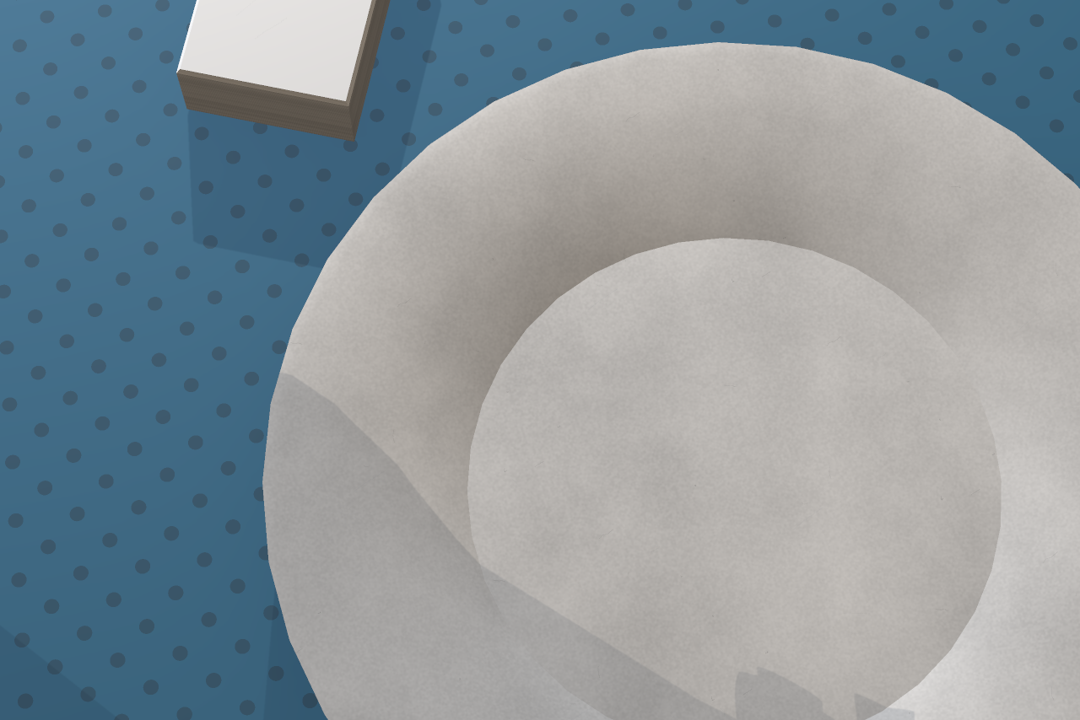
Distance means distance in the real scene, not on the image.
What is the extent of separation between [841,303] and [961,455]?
4.5 centimetres

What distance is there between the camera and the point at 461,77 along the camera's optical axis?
0.673 metres

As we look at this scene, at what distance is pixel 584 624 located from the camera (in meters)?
0.625

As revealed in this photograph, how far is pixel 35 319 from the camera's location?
65.3cm

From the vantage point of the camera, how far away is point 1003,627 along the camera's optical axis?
62.2cm

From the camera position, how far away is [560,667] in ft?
2.040

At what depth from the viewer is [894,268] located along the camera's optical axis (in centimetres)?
65.1

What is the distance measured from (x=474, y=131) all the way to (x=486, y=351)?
5.2cm

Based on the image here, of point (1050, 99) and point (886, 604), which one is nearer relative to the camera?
point (886, 604)

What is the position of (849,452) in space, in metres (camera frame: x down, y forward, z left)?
(0.021, 0.638, -0.070)

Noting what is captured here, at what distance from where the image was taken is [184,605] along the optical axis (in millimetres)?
631

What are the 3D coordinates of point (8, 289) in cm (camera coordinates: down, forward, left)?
(-1.6, 65.6, 12.4)

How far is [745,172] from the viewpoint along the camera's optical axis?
0.655 m

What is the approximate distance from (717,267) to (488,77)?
7.4cm

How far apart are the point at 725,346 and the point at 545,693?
9.2cm

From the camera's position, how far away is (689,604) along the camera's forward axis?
62.6cm

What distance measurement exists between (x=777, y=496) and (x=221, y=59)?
163mm

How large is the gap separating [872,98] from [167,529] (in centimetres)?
19.2

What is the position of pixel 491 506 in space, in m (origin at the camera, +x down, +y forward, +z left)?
(0.033, 0.634, 0.011)
